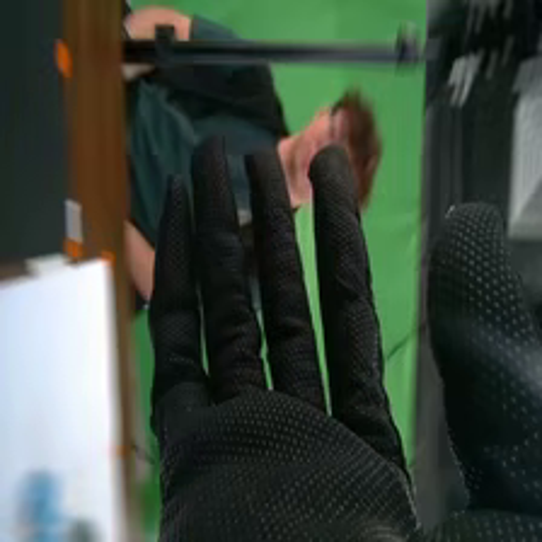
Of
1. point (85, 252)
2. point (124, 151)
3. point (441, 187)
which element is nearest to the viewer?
point (85, 252)

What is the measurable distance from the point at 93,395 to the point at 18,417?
10.0cm

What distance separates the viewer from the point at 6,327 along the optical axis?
0.218 m

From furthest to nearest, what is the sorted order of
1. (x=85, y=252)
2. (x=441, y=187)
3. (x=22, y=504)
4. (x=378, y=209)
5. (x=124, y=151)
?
(x=441, y=187) > (x=378, y=209) > (x=124, y=151) > (x=85, y=252) > (x=22, y=504)

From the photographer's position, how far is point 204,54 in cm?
45.2

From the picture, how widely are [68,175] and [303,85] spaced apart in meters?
1.191

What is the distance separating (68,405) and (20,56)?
0.626 ft

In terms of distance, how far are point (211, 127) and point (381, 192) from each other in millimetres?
979

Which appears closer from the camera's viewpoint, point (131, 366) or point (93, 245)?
point (93, 245)

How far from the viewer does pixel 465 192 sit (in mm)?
2612

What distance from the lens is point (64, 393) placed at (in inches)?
10.98

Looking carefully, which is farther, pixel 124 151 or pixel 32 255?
pixel 124 151

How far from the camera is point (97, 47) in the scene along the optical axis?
342 millimetres

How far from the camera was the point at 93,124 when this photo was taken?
13.06 inches

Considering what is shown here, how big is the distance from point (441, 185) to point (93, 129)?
2947 millimetres

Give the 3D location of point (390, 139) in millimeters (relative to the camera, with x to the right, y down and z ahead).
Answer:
(609, -381, 1417)

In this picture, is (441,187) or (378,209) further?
(441,187)

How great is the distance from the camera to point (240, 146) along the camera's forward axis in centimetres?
75.8

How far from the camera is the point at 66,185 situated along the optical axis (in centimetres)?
28.4

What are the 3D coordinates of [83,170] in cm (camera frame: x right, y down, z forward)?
(-21.9, -6.4, 31.2)

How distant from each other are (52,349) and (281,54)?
15.44 inches

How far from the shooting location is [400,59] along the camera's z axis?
44.5 cm

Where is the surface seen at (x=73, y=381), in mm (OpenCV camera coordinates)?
(-217, 68, 294)
